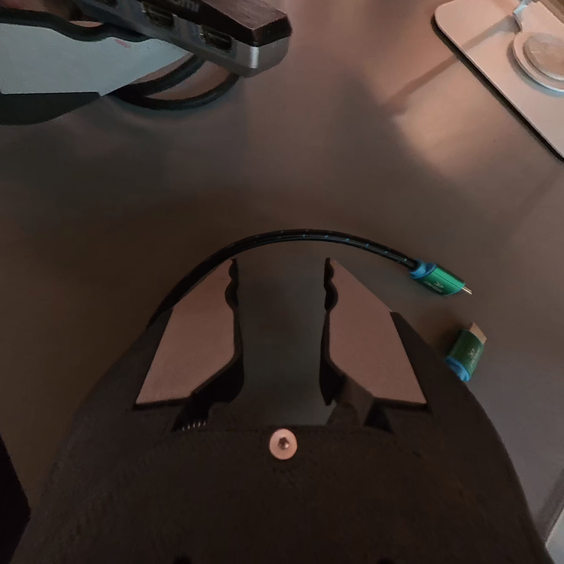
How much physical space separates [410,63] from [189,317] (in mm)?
312

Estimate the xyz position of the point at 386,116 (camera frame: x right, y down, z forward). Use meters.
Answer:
(0.092, -0.146, 0.208)

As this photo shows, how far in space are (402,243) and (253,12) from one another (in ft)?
0.51

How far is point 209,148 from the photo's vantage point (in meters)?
0.17

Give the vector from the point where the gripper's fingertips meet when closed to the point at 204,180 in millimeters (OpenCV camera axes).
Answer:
(-54, -58, 15)

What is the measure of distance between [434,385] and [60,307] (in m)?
0.18

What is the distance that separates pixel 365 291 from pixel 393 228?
0.10 m

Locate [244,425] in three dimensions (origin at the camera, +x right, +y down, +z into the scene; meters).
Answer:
(-0.021, 0.080, 0.132)

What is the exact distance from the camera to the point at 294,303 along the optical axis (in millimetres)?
154

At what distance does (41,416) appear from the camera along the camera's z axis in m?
0.12

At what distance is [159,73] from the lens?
186 mm

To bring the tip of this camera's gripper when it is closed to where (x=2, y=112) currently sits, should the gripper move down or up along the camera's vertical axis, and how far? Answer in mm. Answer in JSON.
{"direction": "up", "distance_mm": 72}

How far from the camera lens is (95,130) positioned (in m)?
0.17

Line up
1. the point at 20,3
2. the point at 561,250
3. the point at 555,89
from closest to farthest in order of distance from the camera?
the point at 20,3, the point at 561,250, the point at 555,89

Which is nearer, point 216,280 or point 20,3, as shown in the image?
point 216,280

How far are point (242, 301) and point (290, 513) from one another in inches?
4.54

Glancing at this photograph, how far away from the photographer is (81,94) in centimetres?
12.5

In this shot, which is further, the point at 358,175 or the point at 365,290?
the point at 358,175

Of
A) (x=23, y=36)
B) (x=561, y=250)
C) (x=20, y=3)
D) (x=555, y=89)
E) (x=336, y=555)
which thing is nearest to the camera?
(x=336, y=555)

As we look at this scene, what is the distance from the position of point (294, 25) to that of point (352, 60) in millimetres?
63

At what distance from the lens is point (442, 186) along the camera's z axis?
0.647 feet

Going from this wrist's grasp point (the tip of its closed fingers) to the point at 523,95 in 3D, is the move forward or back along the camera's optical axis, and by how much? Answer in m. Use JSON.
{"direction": "forward", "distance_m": 0.083}

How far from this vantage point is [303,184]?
178 millimetres

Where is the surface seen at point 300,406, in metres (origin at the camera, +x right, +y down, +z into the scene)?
(0.011, 0.073, 0.139)

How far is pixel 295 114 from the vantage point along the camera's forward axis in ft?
0.64

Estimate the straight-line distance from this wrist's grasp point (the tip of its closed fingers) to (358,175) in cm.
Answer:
10.0
